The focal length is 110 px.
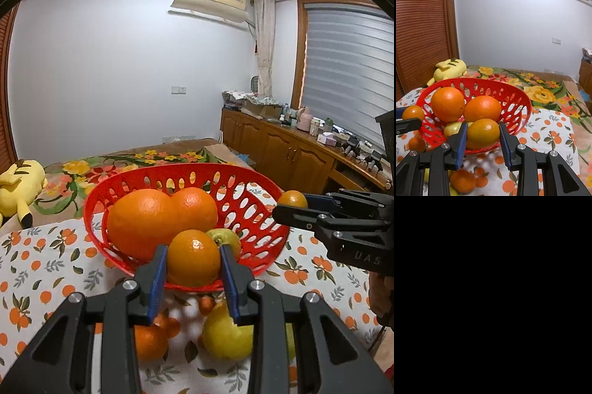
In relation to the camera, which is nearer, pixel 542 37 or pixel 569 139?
pixel 569 139

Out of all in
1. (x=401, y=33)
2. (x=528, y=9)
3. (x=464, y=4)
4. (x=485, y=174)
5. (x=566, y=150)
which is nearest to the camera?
(x=485, y=174)

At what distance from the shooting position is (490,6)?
146.9 centimetres

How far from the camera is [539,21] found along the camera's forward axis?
1436 millimetres

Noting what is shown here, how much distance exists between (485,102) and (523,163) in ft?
0.629

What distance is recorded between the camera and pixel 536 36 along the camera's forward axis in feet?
5.305

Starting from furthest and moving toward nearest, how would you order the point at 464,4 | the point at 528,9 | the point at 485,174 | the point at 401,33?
the point at 464,4 > the point at 528,9 > the point at 401,33 > the point at 485,174

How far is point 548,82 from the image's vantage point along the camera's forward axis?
1.120 m

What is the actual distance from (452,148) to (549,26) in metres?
2.123

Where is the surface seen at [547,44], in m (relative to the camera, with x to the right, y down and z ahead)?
(0.976, -0.940, 1.639)

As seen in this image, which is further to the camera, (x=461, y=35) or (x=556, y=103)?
(x=461, y=35)

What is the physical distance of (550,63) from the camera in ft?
5.946

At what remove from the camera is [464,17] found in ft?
5.541

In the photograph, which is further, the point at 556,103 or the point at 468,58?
the point at 468,58

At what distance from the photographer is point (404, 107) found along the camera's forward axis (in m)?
0.134

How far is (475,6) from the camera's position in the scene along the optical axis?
1.511m

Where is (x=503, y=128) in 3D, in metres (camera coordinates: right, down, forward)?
(0.010, 0.031, 0.109)

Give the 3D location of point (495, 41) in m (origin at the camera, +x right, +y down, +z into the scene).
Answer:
(0.057, -1.065, 1.871)

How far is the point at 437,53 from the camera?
963mm

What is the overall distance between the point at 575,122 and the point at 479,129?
2.667 feet

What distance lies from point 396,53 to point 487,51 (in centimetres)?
172.8

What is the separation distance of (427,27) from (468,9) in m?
1.360

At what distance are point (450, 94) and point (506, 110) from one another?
0.465ft
